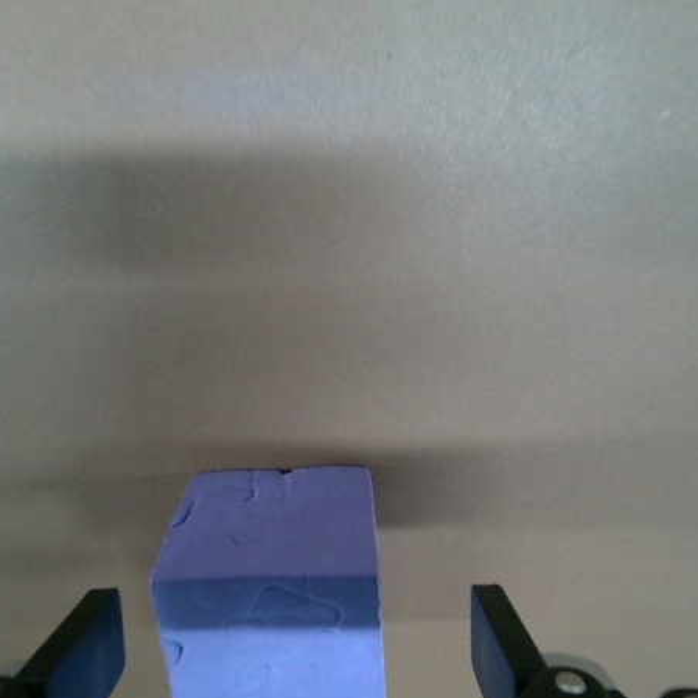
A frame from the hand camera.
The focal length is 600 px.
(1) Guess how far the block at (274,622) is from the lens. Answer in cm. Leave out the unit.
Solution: 14.1
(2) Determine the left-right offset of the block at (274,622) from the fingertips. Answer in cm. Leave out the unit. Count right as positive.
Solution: -0.4
